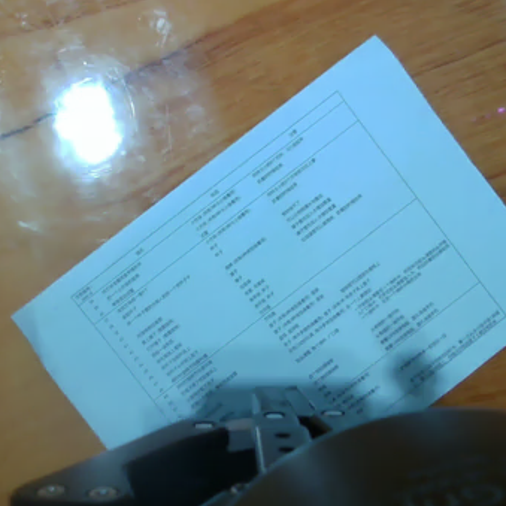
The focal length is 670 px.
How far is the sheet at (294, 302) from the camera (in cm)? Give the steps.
Actual size ≈ 29.5 cm
Endpoints: (109, 446), (472, 166)
Apparent size = √((472 − 109)² + (446 − 166)²) = 458 px
Depth = focal length × actual size ÷ apparent size = 670 × 29.5 ÷ 458 = 43.2 cm
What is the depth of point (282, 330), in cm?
43.5
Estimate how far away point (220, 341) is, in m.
0.434
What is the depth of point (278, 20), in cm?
43.2
